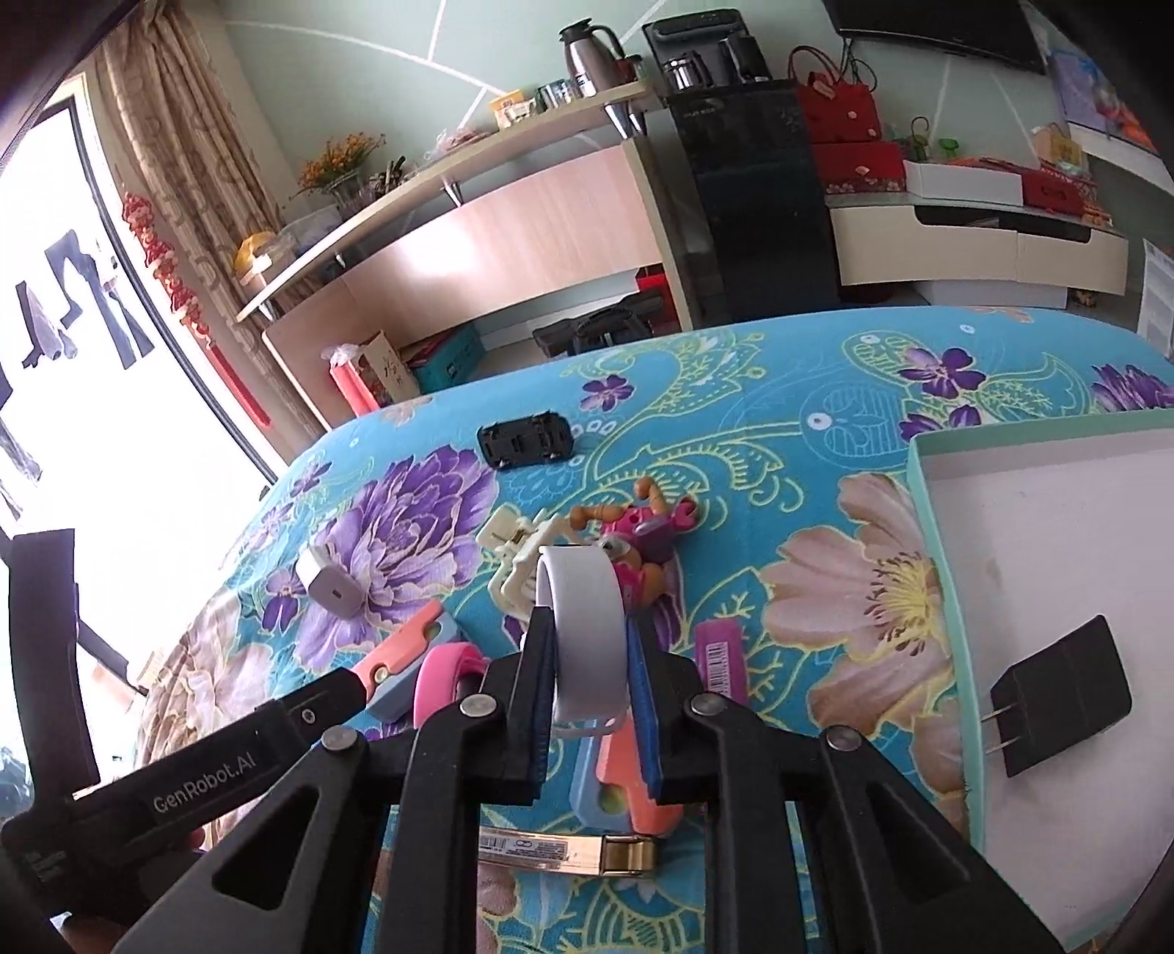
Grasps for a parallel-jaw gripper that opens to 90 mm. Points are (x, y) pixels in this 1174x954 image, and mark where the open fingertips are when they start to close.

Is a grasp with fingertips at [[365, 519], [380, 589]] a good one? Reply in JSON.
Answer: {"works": false, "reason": "misses"}

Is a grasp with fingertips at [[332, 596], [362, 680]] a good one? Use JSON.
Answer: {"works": false, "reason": "finger_hits_object"}

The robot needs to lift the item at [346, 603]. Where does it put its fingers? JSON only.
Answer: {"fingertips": [[316, 611], [360, 561]]}

